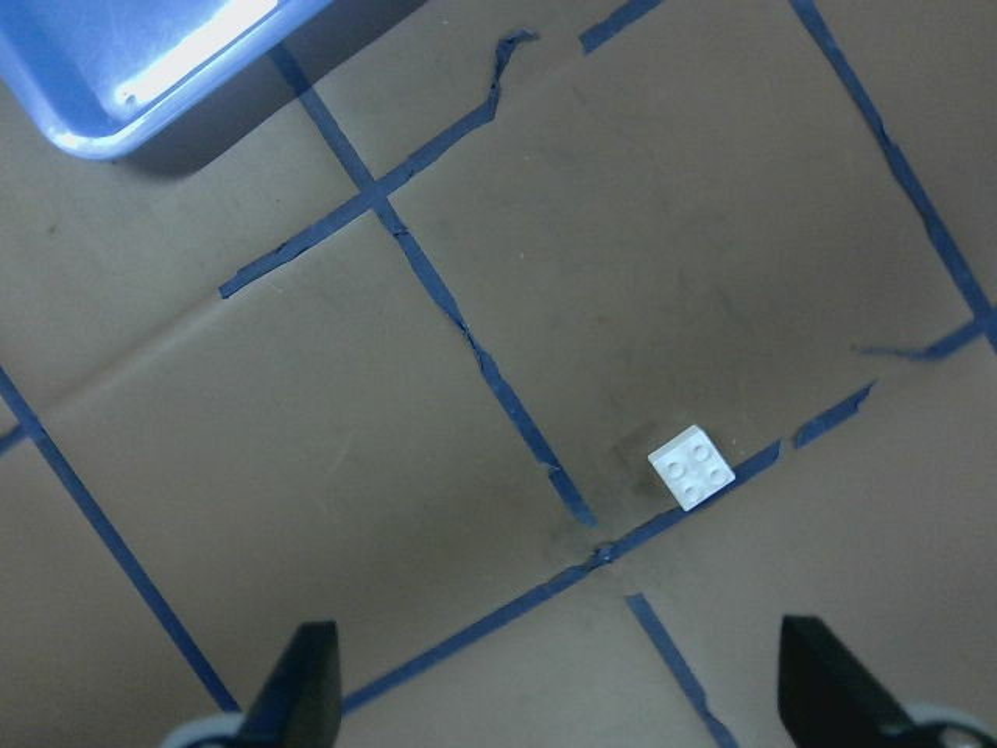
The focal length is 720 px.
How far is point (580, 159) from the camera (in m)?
0.382
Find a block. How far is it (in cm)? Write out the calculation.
Position in the image: (694, 465)
Edge pixels: (671, 439), (712, 497)
Size in pixels = √((712 − 671)² + (497 − 439)²) = 71 px
Actual size ≈ 3.6 cm
Distance from the camera = focal length × actual size / size in pixels = 720 × 3.6 / 71 = 36.5 cm
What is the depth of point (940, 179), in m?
0.375
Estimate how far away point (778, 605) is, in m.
0.404
